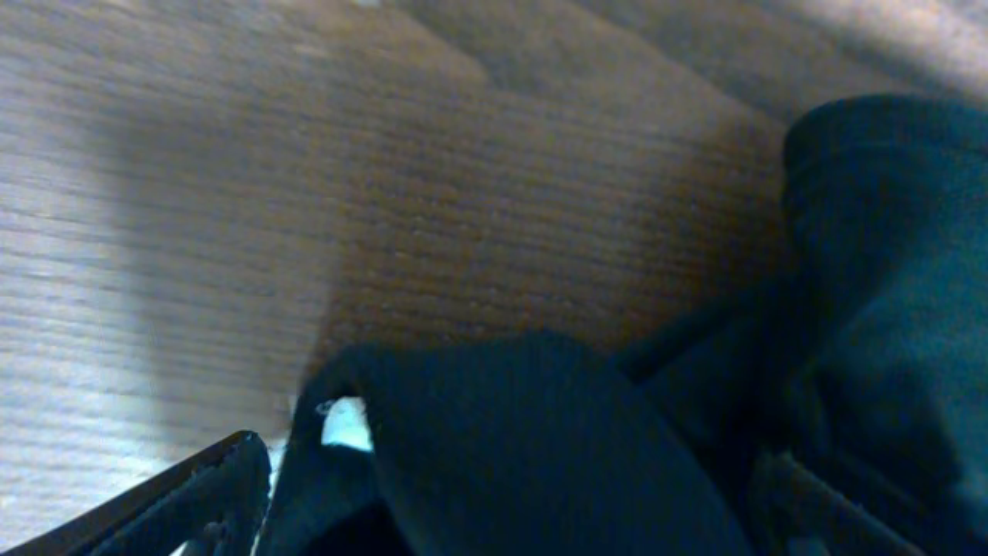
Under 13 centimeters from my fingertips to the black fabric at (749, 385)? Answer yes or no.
Yes
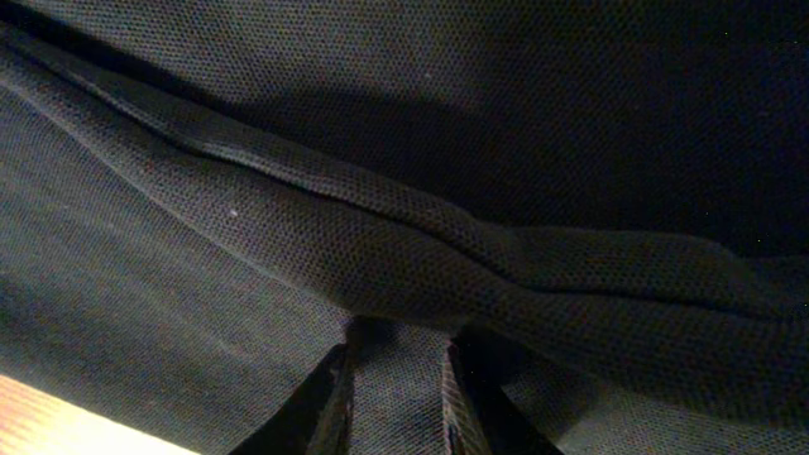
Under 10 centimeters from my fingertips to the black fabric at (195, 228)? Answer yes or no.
Yes
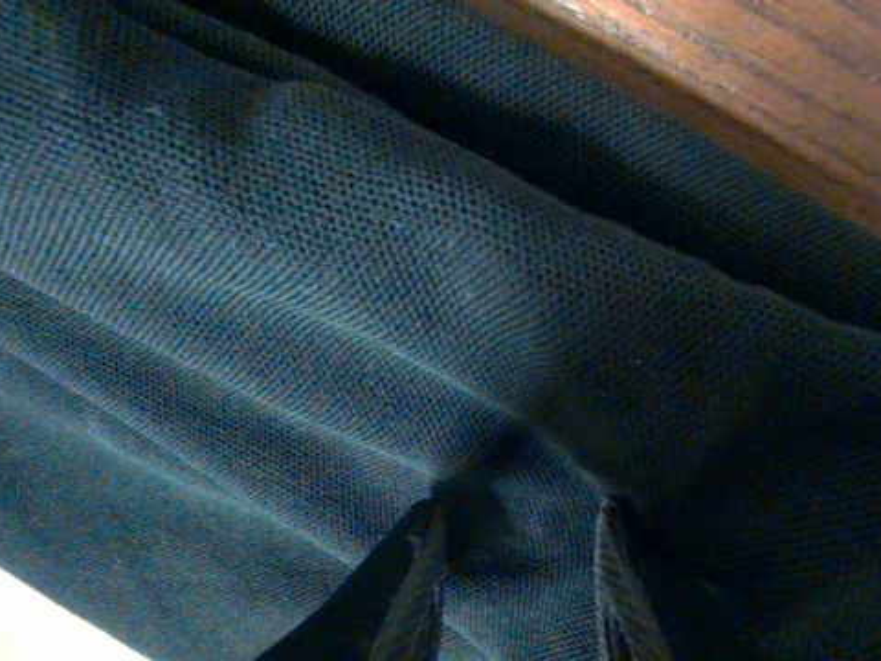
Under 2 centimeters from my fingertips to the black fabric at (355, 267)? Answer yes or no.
No
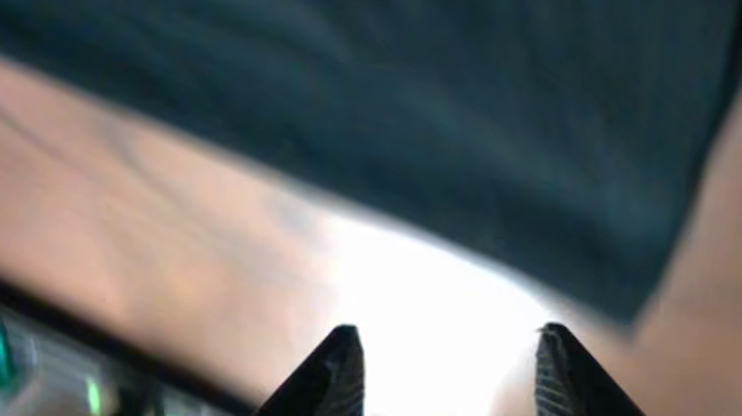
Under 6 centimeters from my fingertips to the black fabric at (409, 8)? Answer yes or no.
No
